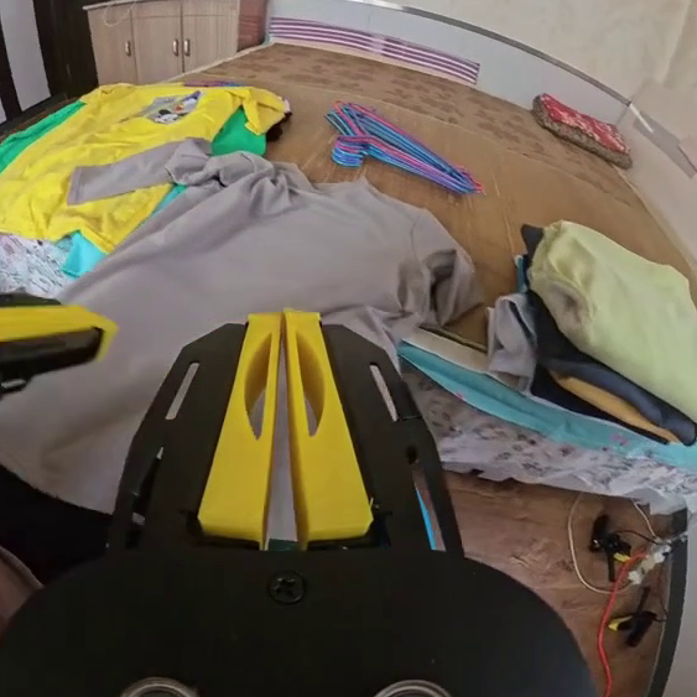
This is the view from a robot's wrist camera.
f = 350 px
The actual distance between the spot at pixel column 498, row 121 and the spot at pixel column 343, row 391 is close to 72.7 inches.
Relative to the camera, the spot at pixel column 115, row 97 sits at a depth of 27.4 inches.
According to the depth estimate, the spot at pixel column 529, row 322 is 19.8 inches from the camera.
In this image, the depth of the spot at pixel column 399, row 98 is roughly 49.1 inches.
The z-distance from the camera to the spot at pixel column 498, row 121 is 54.7 inches.
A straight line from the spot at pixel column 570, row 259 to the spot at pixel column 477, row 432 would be 13.3 inches long.
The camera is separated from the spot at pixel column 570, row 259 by 16.7 inches.
